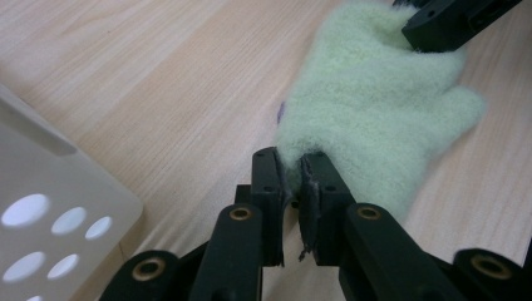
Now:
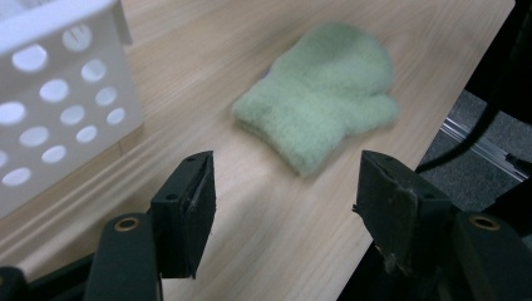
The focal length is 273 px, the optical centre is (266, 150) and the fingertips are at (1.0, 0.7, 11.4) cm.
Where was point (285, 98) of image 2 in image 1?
[323, 132]
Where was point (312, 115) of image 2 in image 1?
[372, 145]
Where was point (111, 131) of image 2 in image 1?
[99, 243]
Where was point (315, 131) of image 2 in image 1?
[383, 168]
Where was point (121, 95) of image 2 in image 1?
[93, 209]
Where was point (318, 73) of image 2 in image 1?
[359, 82]
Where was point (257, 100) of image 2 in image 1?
[288, 151]
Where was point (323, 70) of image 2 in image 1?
[366, 76]
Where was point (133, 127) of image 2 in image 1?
[132, 221]
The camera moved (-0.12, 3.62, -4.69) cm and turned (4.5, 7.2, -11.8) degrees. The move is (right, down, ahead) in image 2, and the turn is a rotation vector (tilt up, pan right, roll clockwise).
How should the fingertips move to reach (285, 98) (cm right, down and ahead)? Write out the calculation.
In image 1: (323, 132)
Lens distortion: small
Corrected for the turn = (323, 132) rotated by (-4.5, -7.2, 11.8) degrees = (288, 162)
Shift in y = 162 - 98 = 64 px
Pixels from centre = 162 - 150 = 12 px
Depth = (focal length * move down - pixels from centre * move ahead) / shift = (273 * 3.62 - 12 * (-4.69)) / 64 = (988.26 - (-56.28)) / 64 = 1044.54 / 64 = 16.3 cm
Right of the camera = (x - centre x) * depth / focal length = (285 - 266) * 16.3 / 273 = 1.1 cm
Down from the camera = (y - centre y) * depth / focal length = (98 - 150) * 16.3 / 273 = -3.1 cm
Offset = (right, down, depth) - fingertips = (1.1, -3.1, 16.3) - (1.0, 0.7, 11.4) = (0.1, -3.8, 4.9) cm
Would closing now pinch that exact spot? no
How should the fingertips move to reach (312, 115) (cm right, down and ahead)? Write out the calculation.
In image 1: (372, 145)
Lens distortion: small
Corrected for the turn = (372, 145) rotated by (-4.5, -7.2, 11.8) degrees = (331, 184)
Shift in y = 184 - 115 = 69 px
Pixels from centre = 184 - 150 = 34 px
Depth = (focal length * move down - pixels from centre * move ahead) / shift = (273 * 3.62 - 34 * (-4.69)) / 69 = (988.26 - (-159.46)) / 69 = 1147.72 / 69 = 16.6 cm
Right of the camera = (x - centre x) * depth / focal length = (312 - 266) * 16.6 / 273 = 2.8 cm
Down from the camera = (y - centre y) * depth / focal length = (115 - 150) * 16.6 / 273 = -2.1 cm
Offset = (right, down, depth) - fingertips = (2.8, -2.1, 16.6) - (1.0, 0.7, 11.4) = (1.8, -2.8, 5.2) cm
Would closing now pinch that exact spot? no
